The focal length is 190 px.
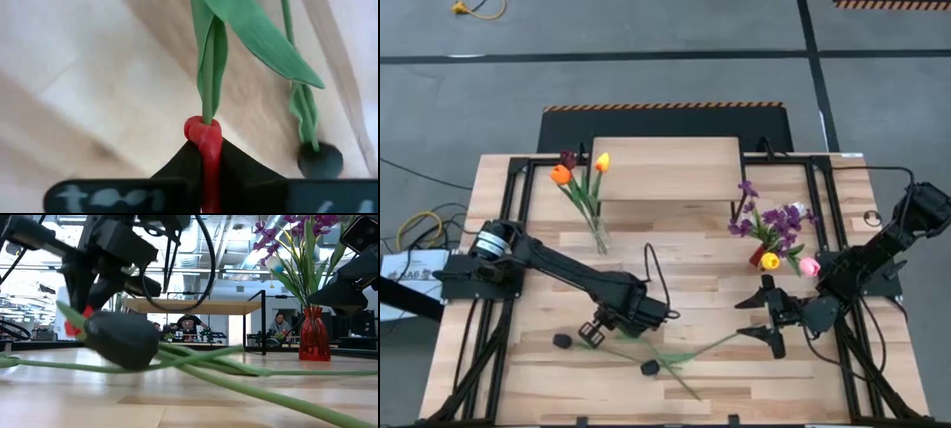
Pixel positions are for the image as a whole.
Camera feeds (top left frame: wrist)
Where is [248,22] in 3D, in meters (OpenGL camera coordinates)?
(0.028, 0.041, -0.091)

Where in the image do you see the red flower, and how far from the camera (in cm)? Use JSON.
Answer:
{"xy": [203, 142], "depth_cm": 8.0}

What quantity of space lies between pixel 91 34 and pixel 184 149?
0.091 meters

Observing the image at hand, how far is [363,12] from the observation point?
0.440ft

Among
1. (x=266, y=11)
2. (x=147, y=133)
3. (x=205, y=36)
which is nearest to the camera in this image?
(x=205, y=36)

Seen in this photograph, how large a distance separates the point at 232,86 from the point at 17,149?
0.173 meters

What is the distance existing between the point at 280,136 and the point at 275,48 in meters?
0.112

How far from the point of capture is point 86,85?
0.130m

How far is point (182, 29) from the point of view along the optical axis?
0.399 feet

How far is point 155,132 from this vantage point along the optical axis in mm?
156

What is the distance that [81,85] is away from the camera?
5.10 inches

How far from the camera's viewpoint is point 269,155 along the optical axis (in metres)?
0.190

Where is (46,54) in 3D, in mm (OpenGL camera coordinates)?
(-89, 33, -117)

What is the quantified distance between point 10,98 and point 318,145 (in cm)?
24.9

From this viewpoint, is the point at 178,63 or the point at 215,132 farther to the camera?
the point at 178,63

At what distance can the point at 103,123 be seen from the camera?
14.5 cm

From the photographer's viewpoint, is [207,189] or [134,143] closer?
[207,189]

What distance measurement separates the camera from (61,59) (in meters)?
0.120
